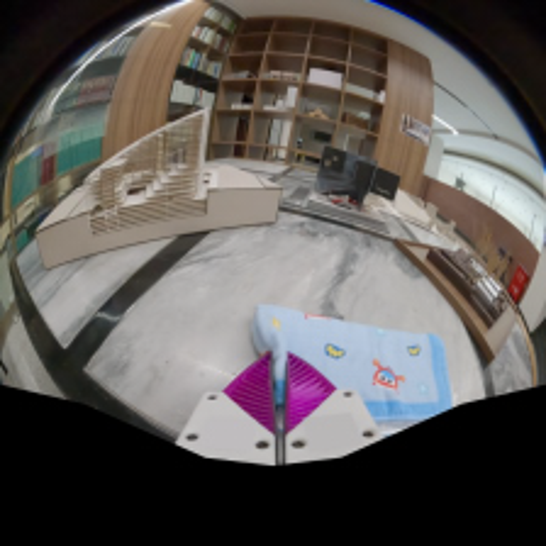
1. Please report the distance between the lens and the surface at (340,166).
Estimated at 28.9 inches.
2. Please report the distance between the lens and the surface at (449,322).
Estimated at 11.1 inches.
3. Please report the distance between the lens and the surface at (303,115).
Estimated at 84.0 inches.
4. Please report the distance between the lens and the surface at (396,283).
Estimated at 14.2 inches.
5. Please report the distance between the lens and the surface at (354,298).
Estimated at 12.0 inches.
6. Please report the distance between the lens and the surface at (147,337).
Estimated at 7.6 inches.
